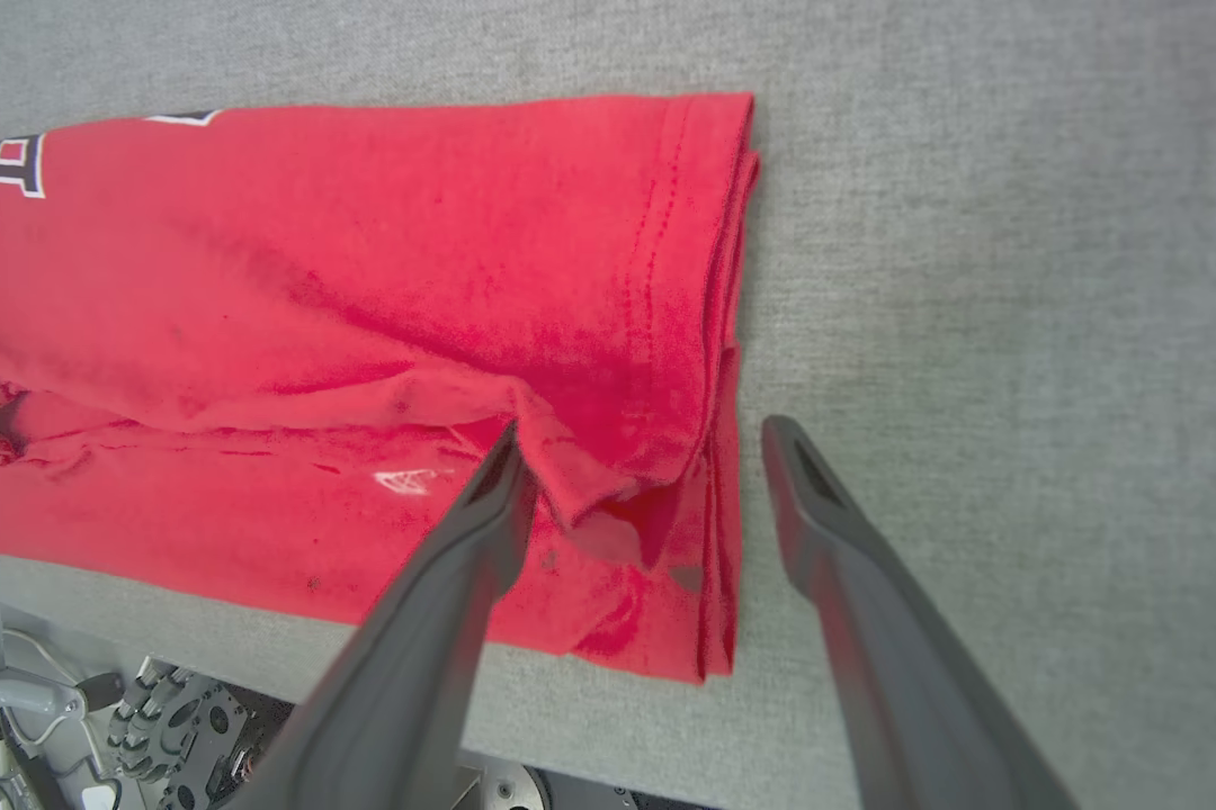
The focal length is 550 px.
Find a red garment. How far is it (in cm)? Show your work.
Location: (282, 294)
Endpoints: (342, 109), (342, 620)
Apparent span = 620 - 109 = 511 px
Actual span ≈ 14.1 cm
Depth = focal length × actual span / apparent span = 550 × 14.1 / 511 = 15.2 cm
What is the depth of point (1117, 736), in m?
0.115
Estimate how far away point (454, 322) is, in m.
0.134
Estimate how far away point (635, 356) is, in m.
0.122
